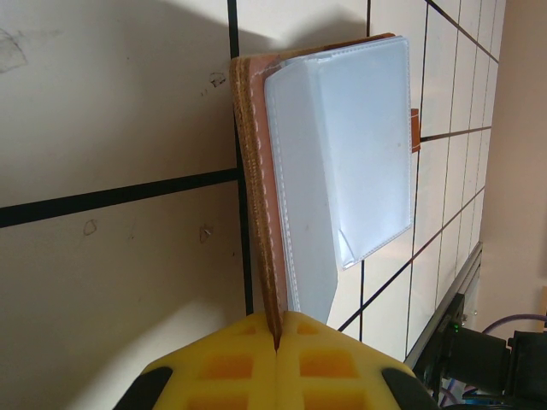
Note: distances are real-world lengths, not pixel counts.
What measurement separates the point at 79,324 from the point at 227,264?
1.91 inches

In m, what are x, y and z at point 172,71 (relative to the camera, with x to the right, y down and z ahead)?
(-0.027, -0.037, 0.091)

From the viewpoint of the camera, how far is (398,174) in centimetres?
15.1

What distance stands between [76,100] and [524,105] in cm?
68.9

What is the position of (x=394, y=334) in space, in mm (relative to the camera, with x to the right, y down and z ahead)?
(101, 105, 276)

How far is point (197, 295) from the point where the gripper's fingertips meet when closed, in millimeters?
29

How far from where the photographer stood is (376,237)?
150mm

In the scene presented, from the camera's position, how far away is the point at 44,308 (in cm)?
7.4

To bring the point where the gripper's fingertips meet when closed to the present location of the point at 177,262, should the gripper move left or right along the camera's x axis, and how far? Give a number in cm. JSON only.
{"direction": "left", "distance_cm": 2.9}

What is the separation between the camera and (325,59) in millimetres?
107

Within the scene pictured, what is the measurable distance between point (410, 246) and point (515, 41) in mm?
493

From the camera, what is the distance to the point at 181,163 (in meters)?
0.097

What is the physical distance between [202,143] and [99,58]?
0.035 m

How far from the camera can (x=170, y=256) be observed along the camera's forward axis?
9.8 centimetres

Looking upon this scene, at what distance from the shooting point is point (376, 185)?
0.142 metres

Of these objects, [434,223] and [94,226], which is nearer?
[94,226]

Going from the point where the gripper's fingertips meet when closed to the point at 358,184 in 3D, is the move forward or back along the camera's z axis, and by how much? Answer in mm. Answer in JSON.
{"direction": "forward", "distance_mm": 41}

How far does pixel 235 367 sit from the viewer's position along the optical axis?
0.070 meters

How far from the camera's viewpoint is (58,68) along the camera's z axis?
70 mm

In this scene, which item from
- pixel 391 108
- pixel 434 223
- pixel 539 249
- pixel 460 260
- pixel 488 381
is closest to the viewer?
pixel 391 108

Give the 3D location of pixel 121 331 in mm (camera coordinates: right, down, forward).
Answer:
(-40, 33, 89)

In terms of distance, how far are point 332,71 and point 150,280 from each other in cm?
8.6

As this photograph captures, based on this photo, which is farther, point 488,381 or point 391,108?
point 488,381

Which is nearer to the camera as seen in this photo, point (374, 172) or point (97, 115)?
point (97, 115)

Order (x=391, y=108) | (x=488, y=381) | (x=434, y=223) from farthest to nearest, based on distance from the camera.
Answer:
(x=488, y=381), (x=434, y=223), (x=391, y=108)

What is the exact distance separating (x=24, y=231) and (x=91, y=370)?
3.9 centimetres

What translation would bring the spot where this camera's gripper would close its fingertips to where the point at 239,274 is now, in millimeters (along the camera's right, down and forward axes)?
(-13, -10, 28)
